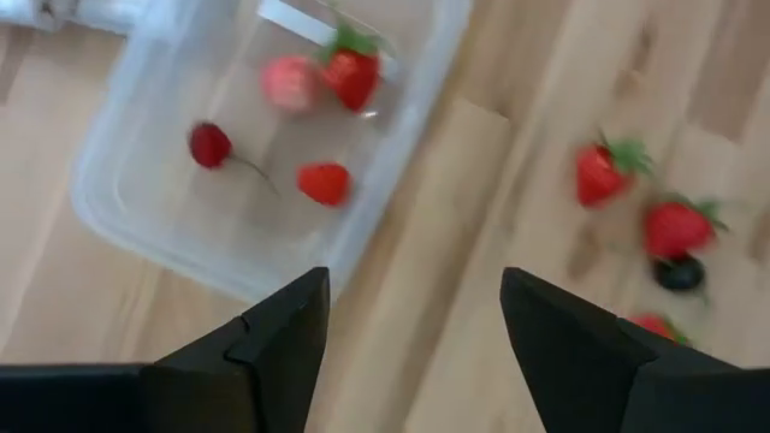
[request] Turning the picture 90 degrees clockwise into portrait, which half would hold the larger strawberry at x=682, y=223, the bottom or top?
[reply] bottom
[request] If the small strawberry at x=325, y=179 were moved slightly rightward in the frame, would it get farther from the larger strawberry at x=682, y=223 in the image?
[reply] no
